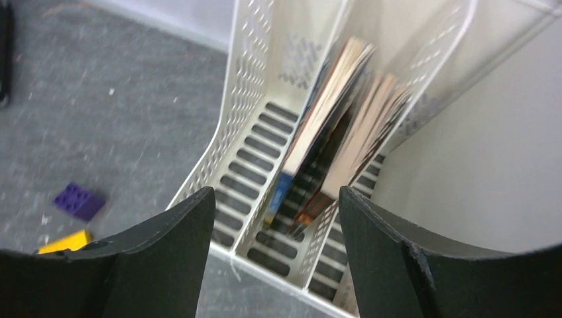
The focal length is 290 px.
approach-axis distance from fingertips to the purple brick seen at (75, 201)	90 mm
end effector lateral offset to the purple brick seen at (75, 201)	left 238 mm
